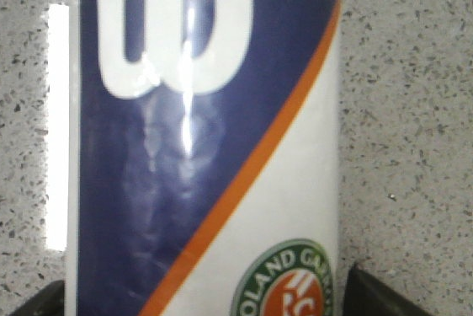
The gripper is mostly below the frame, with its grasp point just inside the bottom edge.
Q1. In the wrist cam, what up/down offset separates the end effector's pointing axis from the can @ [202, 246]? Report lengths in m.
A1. 0.03 up

